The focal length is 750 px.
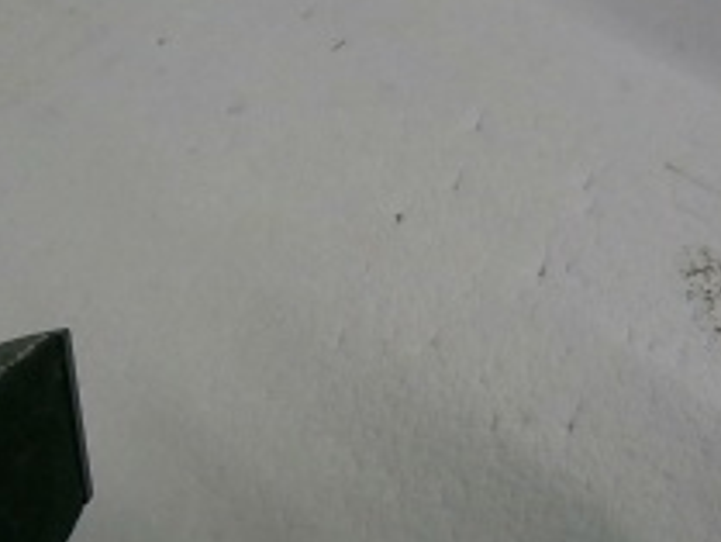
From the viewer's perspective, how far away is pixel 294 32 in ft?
0.632

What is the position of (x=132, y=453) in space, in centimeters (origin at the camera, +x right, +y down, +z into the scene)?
(-3.9, 3.2, 12.7)

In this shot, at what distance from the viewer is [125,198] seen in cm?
16.0

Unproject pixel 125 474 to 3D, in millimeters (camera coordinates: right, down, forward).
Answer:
(-40, 35, 124)

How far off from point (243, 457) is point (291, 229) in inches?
1.96

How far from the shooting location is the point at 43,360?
8.3cm

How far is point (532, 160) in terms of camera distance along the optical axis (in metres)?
0.168

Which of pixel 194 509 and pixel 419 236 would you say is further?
pixel 419 236

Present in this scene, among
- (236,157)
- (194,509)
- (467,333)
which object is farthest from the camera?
(236,157)

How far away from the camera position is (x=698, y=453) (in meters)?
0.127

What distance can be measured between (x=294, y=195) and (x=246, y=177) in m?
0.012

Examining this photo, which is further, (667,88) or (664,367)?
(667,88)

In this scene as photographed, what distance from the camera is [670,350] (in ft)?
0.458

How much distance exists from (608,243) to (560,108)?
0.040 meters

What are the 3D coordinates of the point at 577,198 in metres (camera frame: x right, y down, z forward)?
(0.046, -0.015, 0.161)

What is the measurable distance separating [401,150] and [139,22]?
79 millimetres

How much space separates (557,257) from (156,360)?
81 millimetres

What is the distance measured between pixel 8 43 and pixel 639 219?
15.6 cm

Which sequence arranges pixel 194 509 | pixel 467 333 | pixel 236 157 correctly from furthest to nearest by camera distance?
pixel 236 157 → pixel 467 333 → pixel 194 509

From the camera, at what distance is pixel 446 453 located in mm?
127

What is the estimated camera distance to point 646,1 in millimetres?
201

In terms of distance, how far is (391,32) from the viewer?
0.193m
